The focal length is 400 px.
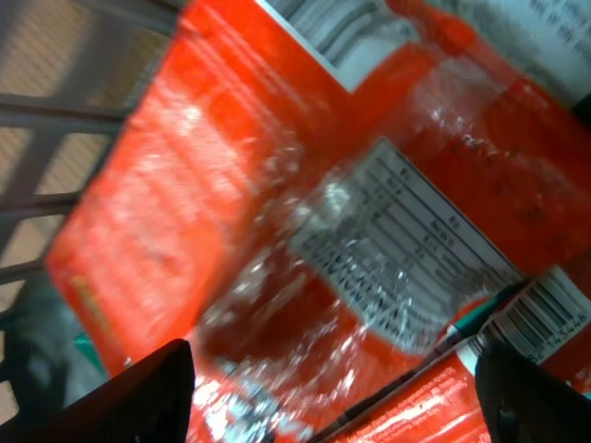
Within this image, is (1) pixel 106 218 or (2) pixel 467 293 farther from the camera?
(1) pixel 106 218

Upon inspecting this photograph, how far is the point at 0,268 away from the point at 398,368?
135 mm

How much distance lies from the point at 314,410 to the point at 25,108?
0.099 m

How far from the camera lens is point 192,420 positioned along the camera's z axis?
0.355 feet

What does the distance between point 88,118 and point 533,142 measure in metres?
0.111

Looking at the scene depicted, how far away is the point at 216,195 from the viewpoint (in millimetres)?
93

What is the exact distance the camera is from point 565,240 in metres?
0.072

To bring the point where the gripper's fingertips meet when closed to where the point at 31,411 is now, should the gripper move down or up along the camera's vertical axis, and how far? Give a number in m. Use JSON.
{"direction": "down", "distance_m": 0.049}

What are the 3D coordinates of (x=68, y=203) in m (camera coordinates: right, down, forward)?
(-0.075, -0.006, 0.139)

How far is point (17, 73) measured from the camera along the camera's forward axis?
9.2 centimetres

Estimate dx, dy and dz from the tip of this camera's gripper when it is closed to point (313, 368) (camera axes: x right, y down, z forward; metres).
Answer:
(-0.004, 0.000, -0.003)

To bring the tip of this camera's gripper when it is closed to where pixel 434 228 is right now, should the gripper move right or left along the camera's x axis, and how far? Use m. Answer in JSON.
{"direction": "right", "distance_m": 0.019}

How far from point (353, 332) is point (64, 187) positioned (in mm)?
102

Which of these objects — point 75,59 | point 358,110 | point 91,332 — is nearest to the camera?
point 358,110

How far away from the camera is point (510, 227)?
0.240 ft

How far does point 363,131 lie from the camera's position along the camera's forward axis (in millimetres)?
77

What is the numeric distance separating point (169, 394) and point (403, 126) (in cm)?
7.6

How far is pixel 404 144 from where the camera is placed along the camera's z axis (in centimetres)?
7.5

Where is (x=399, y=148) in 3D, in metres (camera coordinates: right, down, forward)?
(0.020, -0.014, 0.075)

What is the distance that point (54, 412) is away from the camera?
0.189m

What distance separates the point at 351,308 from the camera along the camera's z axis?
0.085 meters

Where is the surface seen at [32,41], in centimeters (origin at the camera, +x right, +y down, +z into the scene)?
(-5.5, -3.8, 8.8)

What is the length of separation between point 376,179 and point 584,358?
63 mm

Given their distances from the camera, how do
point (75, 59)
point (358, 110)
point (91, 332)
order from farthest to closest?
1. point (91, 332)
2. point (75, 59)
3. point (358, 110)

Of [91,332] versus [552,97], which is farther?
[91,332]

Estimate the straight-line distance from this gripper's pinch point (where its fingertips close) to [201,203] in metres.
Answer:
0.048
